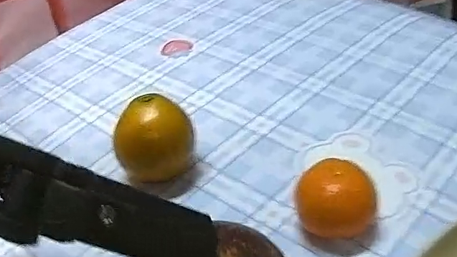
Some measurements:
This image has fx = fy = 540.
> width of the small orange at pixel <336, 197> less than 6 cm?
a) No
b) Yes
b)
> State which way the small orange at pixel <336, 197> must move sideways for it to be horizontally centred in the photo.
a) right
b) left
b)
